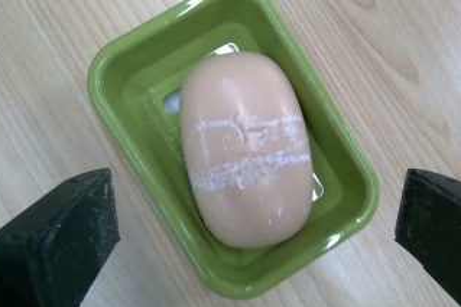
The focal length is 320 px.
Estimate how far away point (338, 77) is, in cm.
18.0
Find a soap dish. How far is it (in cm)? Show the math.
Location: (113, 79)
Opposite edges: (146, 192), (323, 86)
Apparent size = √((323 − 146)² + (192 − 86)²) = 206 px
Real size ≈ 9.0 cm
Depth = focal length × real size / apparent size = 320 × 9.0 / 206 = 14.0 cm
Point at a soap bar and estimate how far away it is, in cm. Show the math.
Location: (247, 149)
Opposite edges: (228, 55), (266, 247)
Apparent size = √((266 − 228)² + (247 − 55)²) = 196 px
Real size ≈ 8.9 cm
Depth = focal length × real size / apparent size = 320 × 8.9 / 196 = 14.5 cm
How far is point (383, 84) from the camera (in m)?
0.182
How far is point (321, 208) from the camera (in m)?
0.159
